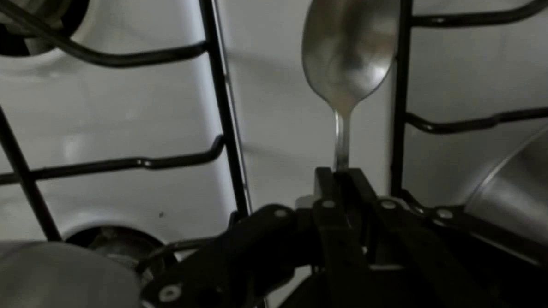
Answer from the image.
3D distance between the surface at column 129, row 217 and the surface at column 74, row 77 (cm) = 10.6
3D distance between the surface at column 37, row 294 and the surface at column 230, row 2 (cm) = 16.0
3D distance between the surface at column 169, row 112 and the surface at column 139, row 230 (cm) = 10.2
